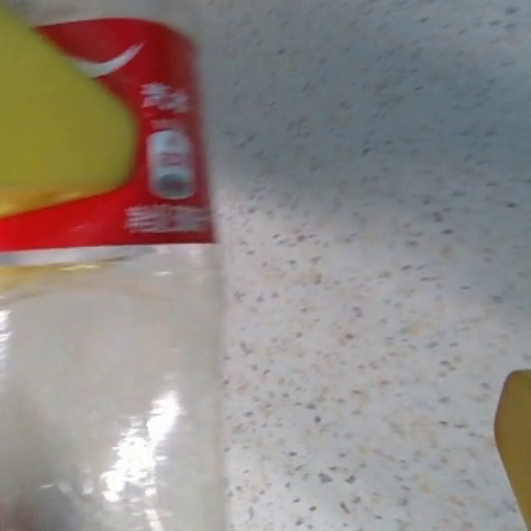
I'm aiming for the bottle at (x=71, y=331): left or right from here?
From what I can see, left.

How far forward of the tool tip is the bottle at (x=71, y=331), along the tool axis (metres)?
The bottle at (x=71, y=331): 0.025 m.

